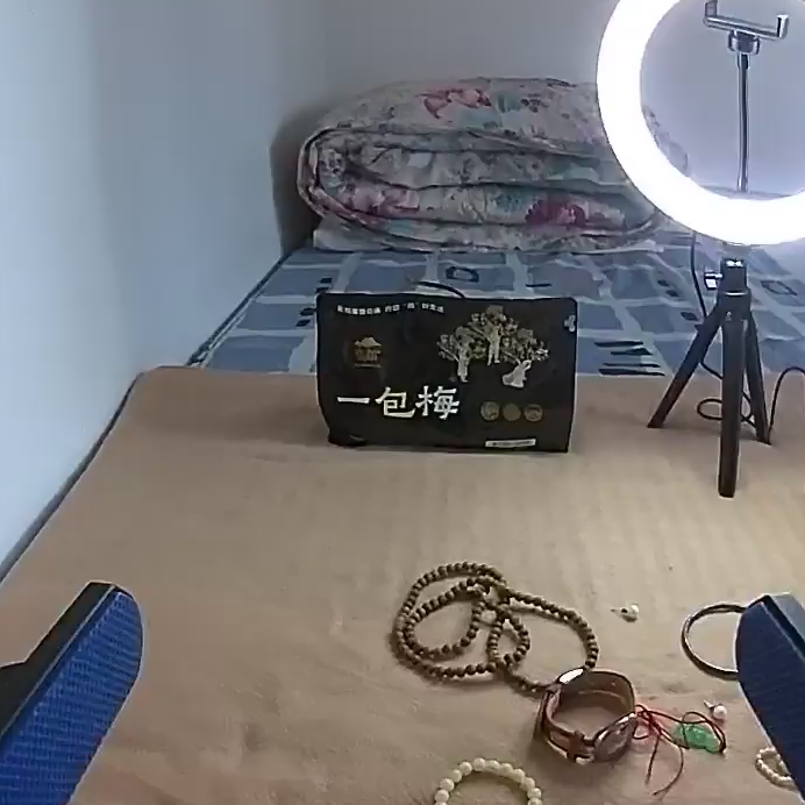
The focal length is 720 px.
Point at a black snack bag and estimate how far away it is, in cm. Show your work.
Pixel: (450, 372)
Edge pixels: (315, 368), (575, 376)
Size in the image = sqrt((575 - 315)^2 + (376 - 368)^2) = 260 px
Actual size: about 23.8 cm
Depth = focal length * actual size / size in the image = 720 * 23.8 / 260 = 65.9 cm
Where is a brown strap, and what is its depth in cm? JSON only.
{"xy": [586, 716], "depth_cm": 38.6}
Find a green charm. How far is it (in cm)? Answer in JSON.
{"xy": [684, 734], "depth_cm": 36.6}
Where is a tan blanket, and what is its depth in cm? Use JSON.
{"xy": [243, 539], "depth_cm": 54.7}
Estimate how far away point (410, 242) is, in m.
1.358
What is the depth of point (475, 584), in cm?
49.3
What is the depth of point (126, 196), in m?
0.715
